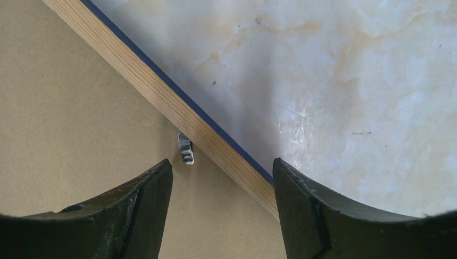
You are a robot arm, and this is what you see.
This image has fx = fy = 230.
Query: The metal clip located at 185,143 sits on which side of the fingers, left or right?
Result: left
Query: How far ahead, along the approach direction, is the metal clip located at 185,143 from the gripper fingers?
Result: Looks like 16 millimetres.
